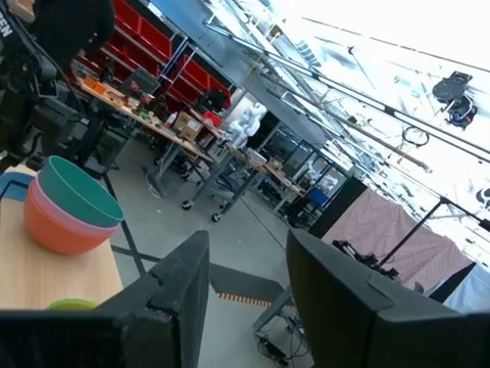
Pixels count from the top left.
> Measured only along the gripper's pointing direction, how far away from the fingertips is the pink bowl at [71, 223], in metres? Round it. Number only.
0.32
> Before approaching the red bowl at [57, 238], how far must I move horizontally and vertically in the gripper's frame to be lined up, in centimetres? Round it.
24 to the left, 18 down
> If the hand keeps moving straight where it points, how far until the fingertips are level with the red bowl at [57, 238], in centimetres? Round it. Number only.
32
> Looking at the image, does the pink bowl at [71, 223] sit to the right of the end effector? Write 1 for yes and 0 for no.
0
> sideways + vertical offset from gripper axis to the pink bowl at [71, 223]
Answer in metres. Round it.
0.21 to the left, 0.15 down
